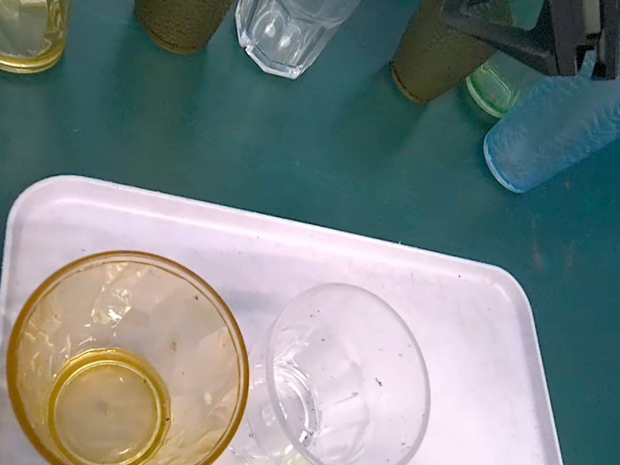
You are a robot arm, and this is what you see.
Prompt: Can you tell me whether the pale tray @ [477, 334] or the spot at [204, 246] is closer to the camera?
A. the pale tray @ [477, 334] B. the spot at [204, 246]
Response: B.

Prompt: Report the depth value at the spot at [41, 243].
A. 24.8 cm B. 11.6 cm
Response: A.

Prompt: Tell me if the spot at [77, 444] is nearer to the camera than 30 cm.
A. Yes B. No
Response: A.

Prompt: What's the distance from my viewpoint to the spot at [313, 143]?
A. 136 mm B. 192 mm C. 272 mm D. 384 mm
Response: D.

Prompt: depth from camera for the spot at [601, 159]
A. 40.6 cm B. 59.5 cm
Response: B.

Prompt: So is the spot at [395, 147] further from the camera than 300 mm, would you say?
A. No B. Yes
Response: B.

